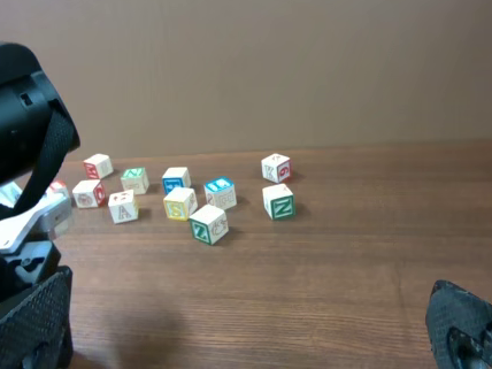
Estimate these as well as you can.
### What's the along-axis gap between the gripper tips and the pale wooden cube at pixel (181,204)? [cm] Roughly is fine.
33cm

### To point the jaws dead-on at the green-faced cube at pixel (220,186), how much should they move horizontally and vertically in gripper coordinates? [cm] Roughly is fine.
4cm left, 16cm down

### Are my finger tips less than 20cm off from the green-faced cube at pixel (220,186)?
no

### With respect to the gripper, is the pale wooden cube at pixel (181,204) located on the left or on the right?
left

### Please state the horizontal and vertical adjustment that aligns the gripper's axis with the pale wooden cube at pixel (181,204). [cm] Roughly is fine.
9cm left, 17cm down

